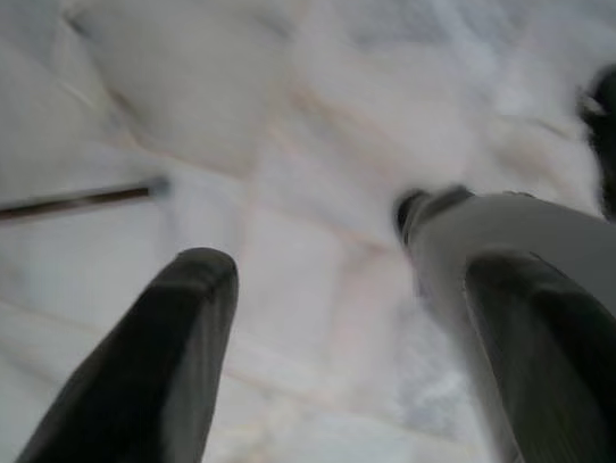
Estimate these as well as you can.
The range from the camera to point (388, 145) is 59.8 centimetres.
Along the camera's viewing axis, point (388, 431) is 66.6 centimetres out.
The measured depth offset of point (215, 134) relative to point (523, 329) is 55.5 centimetres.
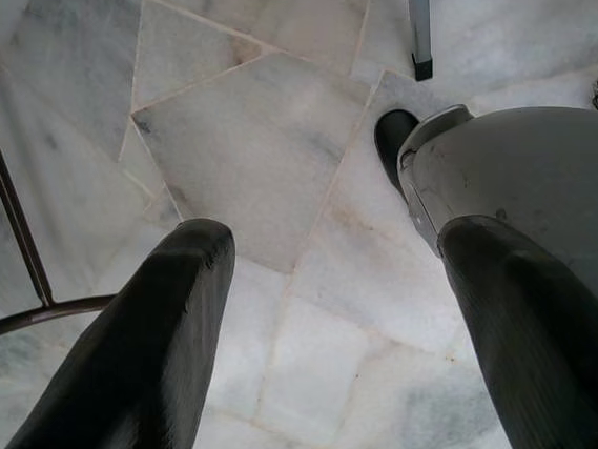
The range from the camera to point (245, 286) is 67.6 centimetres.
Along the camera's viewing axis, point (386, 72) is 55.9 centimetres out.
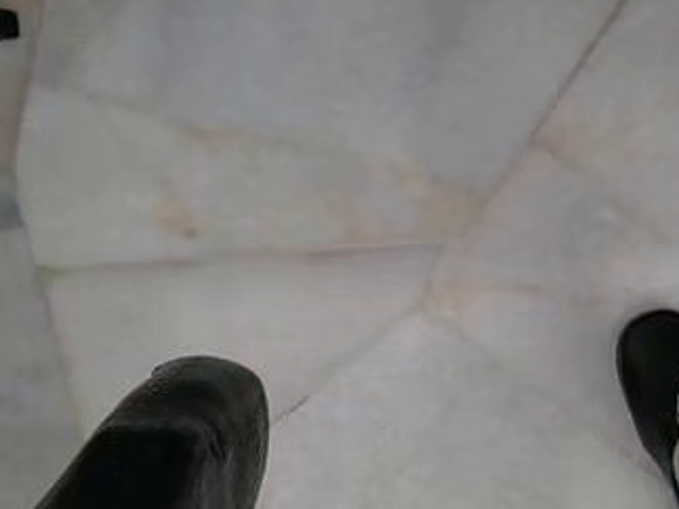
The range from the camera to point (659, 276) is 60.5 centimetres.
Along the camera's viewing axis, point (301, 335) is 67.3 centimetres out.
